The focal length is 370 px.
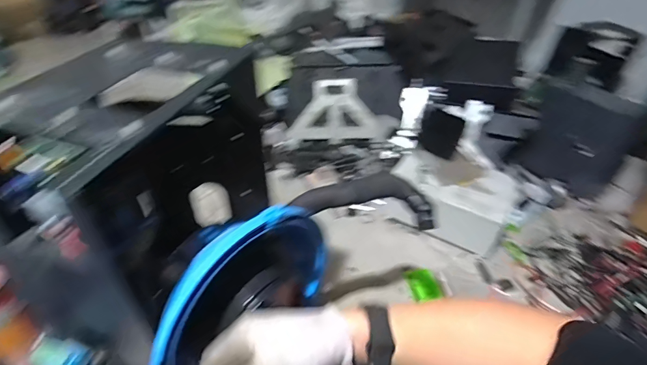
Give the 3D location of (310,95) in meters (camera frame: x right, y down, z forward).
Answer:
(-0.059, -0.406, 1.744)

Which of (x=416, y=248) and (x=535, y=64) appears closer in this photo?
(x=416, y=248)

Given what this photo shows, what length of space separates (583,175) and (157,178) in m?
1.703

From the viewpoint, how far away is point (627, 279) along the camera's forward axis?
123.6 cm

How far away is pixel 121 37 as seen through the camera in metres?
2.457

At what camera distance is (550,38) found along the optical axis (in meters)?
2.137

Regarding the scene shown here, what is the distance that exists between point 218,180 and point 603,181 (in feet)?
5.583

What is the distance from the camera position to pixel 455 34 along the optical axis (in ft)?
5.362

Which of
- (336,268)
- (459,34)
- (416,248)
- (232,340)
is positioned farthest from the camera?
(459,34)

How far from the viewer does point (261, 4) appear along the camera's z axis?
8.182 ft

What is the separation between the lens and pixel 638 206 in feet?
4.822

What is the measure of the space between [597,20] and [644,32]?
0.739 feet

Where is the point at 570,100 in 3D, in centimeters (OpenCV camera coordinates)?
(95.4, -31.8, 144.1)

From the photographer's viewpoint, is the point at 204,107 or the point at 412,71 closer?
the point at 204,107

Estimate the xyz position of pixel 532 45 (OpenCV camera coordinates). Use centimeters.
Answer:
(127.9, -83.6, 228.7)

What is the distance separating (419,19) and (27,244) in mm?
1701

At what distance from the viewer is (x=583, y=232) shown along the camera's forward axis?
152.2 cm

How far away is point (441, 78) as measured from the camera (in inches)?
67.20

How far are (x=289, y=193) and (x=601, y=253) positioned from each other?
1.281 meters

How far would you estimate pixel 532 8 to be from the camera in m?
2.094

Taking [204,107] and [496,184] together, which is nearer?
[204,107]

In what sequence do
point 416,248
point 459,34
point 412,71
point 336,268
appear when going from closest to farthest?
point 336,268 → point 416,248 → point 459,34 → point 412,71

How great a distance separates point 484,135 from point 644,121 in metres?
0.563
